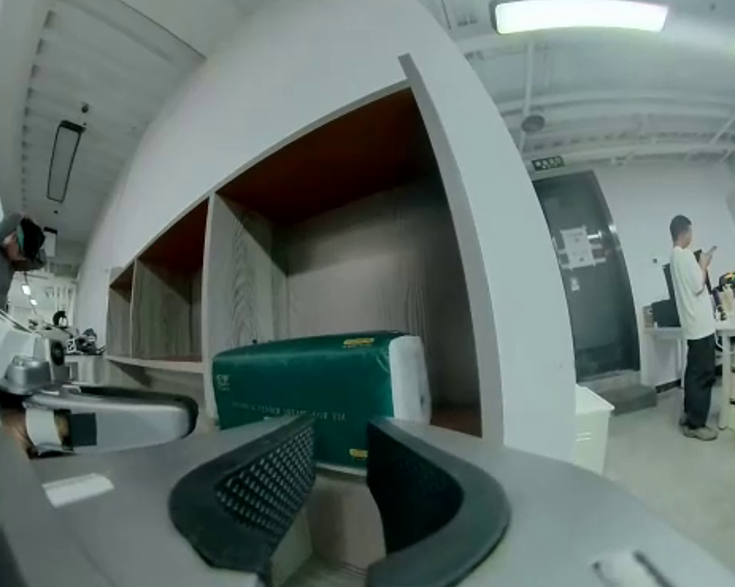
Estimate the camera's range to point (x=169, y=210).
55.2 cm.
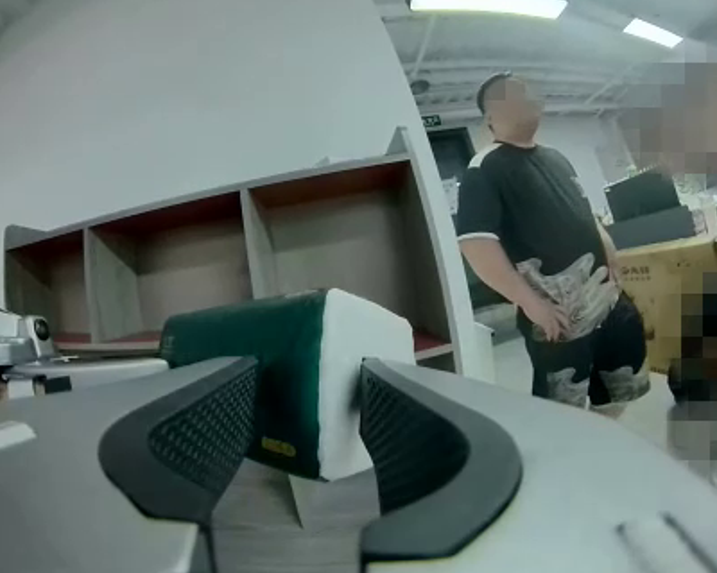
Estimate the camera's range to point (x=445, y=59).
188.1 cm.
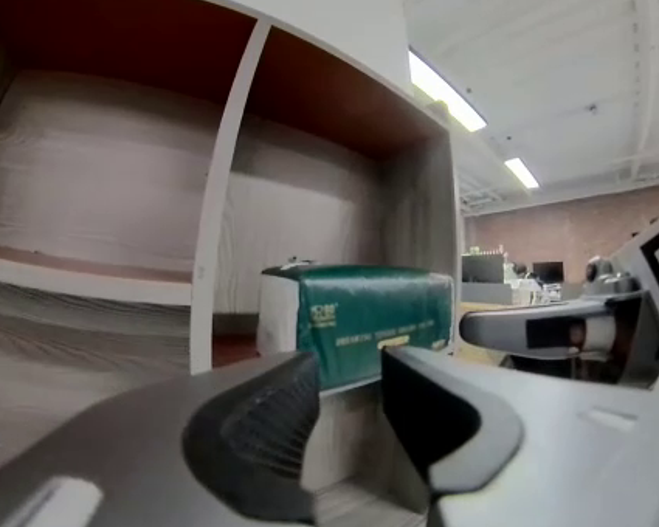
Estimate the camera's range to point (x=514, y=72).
132.3 cm.
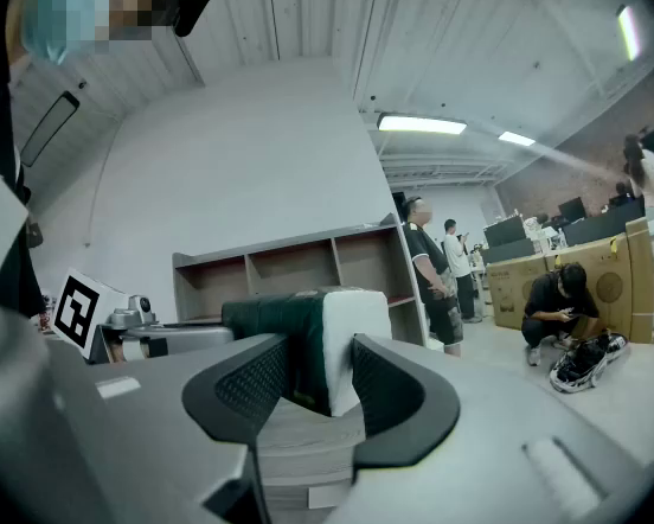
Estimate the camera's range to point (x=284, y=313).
11.3 cm.
